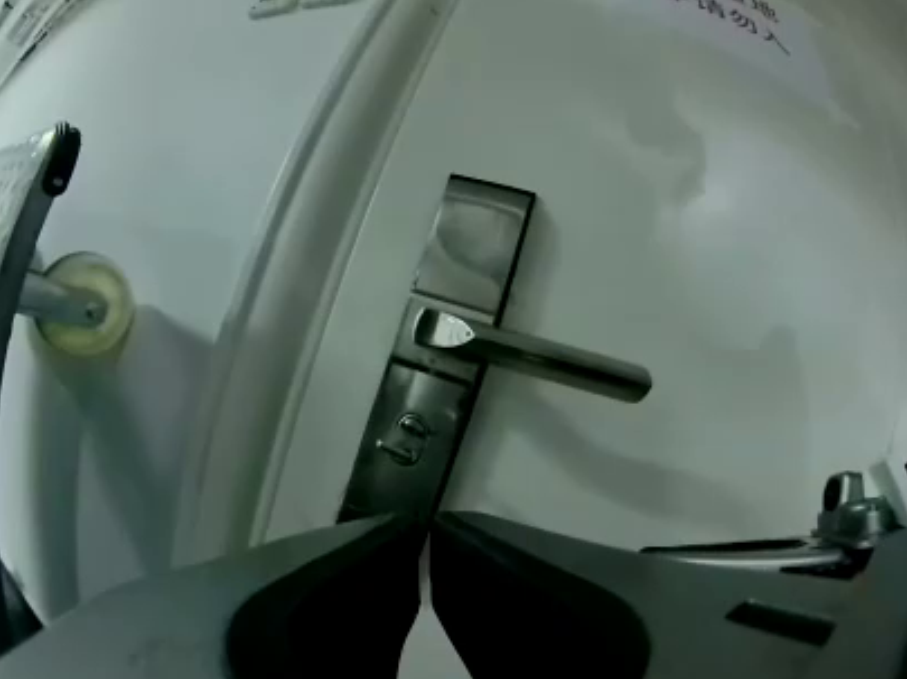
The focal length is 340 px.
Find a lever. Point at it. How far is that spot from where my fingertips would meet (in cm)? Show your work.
Where the fingertips would meet: at (437, 504), depth ≈ 11.0 cm
Lever: at (442, 332), depth ≈ 17.6 cm
Forward = object depth - fingertip depth = 17.6 - 11.0 = 6.6 cm
Right of the fingertips ≈ 0.7 cm
Down from the fingertips ≈ -6.2 cm
Straight-line distance = √(forward² + right² + down²) = √(6.6² + 0.7² + (-6.2)²) = 9.1 cm
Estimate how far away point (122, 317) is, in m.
0.338
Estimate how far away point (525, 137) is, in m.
0.246
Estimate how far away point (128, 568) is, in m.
0.330
